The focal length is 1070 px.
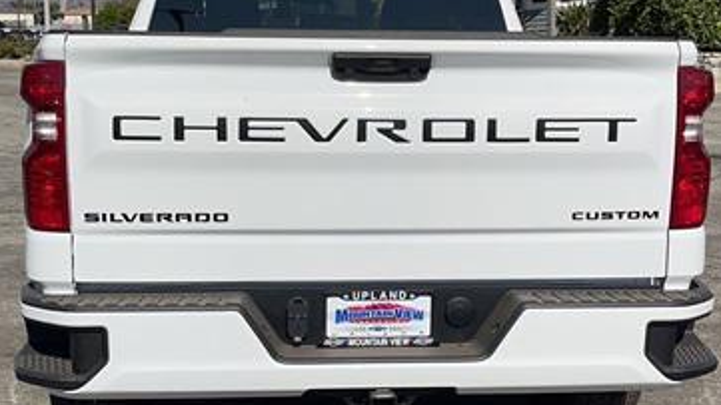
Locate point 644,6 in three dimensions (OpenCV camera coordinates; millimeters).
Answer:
(6590, -4554, 24967)

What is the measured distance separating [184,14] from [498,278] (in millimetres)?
2340

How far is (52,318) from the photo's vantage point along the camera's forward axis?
3326mm

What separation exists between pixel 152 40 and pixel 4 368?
2791mm

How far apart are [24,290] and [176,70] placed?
2.96 ft

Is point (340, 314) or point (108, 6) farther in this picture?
point (108, 6)

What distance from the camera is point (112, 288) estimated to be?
337 centimetres

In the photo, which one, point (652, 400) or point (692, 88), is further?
point (652, 400)

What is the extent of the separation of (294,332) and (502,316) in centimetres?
68

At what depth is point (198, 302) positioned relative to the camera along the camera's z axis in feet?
11.0

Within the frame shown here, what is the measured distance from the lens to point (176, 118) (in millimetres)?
3290

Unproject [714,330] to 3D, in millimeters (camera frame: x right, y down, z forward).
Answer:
(2024, 732, 6170)

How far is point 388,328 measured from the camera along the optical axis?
3521 mm

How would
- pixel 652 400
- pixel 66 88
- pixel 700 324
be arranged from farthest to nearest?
1. pixel 700 324
2. pixel 652 400
3. pixel 66 88

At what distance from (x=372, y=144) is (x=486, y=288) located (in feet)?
2.00

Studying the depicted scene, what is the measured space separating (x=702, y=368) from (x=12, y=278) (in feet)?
16.5

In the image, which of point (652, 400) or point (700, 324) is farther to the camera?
point (700, 324)

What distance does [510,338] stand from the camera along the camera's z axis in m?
3.49

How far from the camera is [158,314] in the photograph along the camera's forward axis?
333cm

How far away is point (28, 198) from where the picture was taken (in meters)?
3.36

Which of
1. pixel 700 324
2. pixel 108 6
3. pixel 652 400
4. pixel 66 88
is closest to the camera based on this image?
pixel 66 88

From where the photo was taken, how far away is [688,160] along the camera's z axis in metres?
3.55

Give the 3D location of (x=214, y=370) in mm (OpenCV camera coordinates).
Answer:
(-465, 535, 3392)
